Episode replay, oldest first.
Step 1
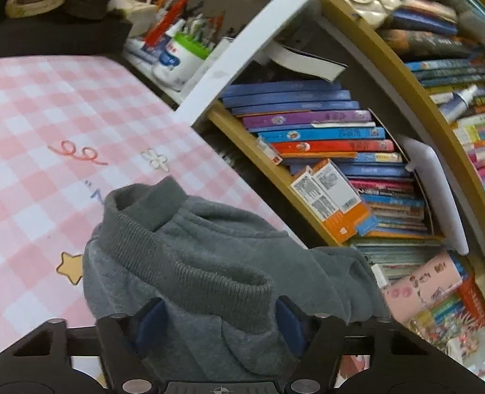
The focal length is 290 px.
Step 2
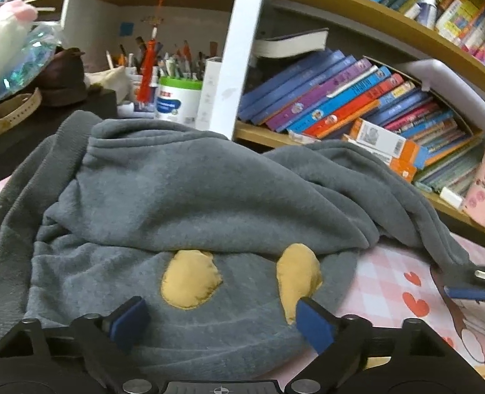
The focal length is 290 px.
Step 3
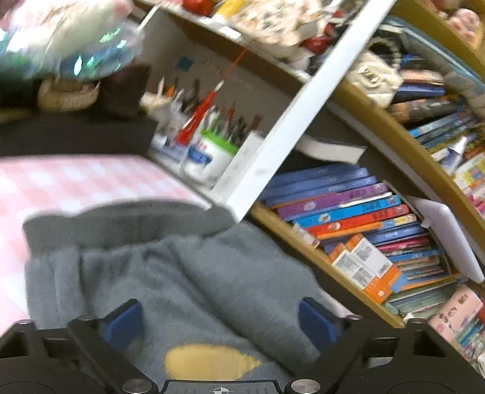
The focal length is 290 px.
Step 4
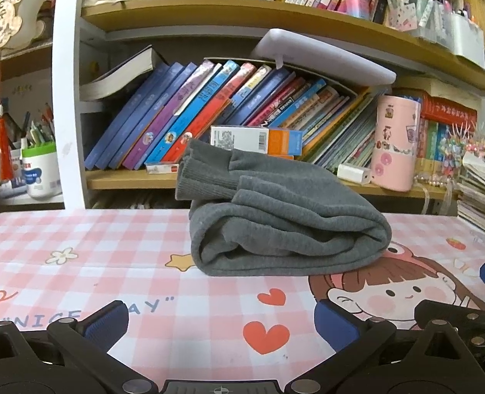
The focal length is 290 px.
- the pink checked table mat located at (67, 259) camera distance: 266 mm
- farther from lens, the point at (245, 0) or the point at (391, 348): the point at (245, 0)
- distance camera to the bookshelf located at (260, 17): 414 mm
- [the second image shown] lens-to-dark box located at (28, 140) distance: 298 mm
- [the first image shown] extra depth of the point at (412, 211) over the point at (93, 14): 154 mm
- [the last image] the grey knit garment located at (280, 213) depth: 247 mm
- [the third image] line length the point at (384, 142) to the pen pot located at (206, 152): 377 mm
